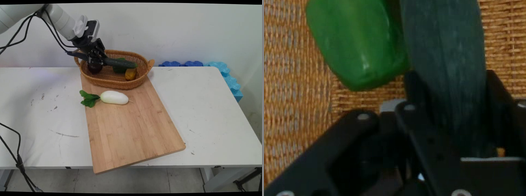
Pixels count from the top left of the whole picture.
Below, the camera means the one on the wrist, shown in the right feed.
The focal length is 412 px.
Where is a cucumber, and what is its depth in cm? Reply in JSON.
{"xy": [437, 8], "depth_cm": 17.5}
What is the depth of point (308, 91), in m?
0.336
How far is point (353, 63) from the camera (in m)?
0.276
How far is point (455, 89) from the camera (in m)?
0.169
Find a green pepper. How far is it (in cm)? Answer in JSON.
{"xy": [356, 28], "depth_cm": 27.5}
